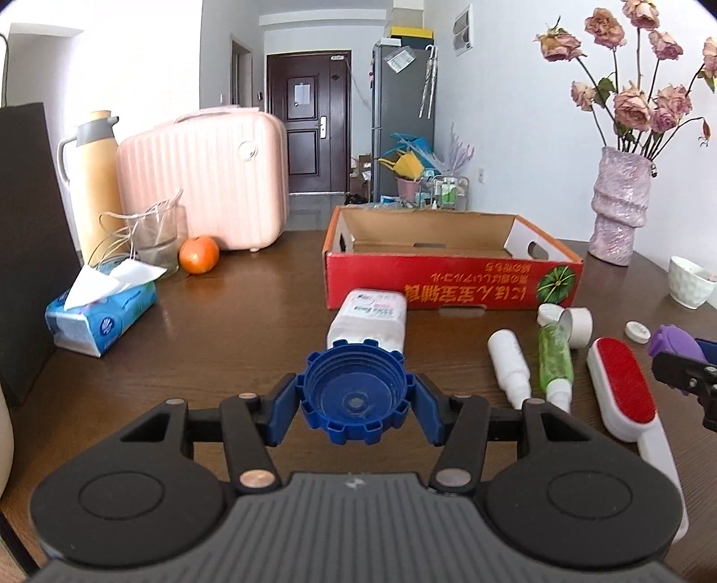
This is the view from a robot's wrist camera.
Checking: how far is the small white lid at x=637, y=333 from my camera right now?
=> 31.8 cm.
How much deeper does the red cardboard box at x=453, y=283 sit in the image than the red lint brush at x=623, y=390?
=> 15.2 cm.
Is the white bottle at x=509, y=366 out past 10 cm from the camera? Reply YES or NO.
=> YES.
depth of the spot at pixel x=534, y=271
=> 35.7 cm.
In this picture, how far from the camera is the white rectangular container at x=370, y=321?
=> 28.9 cm.
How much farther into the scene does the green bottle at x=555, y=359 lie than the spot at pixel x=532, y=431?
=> 18.2 cm.
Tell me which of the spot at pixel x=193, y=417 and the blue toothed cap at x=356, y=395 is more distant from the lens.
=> The blue toothed cap at x=356, y=395.
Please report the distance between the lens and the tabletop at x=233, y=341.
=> 32.9 cm.
